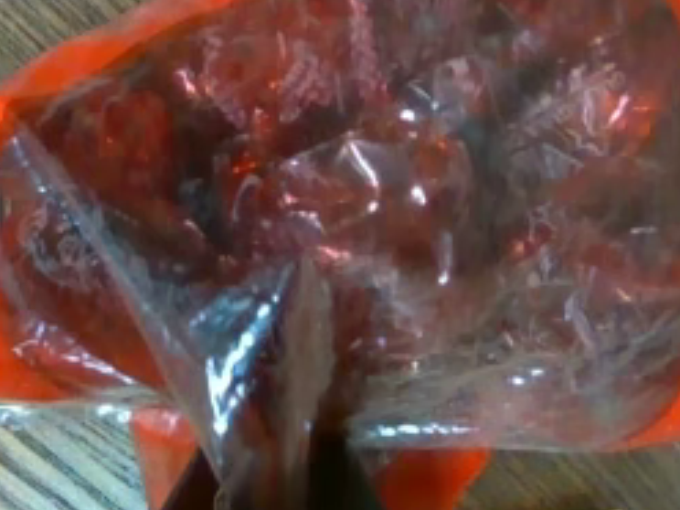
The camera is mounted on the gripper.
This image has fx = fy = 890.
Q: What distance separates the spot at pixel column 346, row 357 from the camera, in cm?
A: 9.3 cm.
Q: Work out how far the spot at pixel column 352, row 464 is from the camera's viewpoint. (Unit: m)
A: 0.088 m.
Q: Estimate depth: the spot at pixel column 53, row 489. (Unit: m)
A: 0.138 m.
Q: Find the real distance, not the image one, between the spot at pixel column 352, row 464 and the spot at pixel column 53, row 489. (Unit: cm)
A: 7.0 cm.
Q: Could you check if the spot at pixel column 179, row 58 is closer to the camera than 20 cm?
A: Yes.
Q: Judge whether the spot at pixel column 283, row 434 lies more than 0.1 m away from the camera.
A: No.
